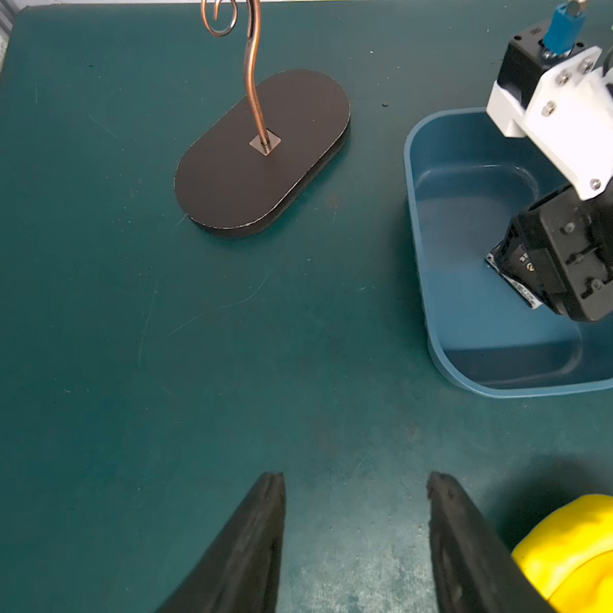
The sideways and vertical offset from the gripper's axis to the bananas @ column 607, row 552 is 156 millimeters to the right and 142 millimeters down.
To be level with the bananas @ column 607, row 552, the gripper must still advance 64 millimeters.
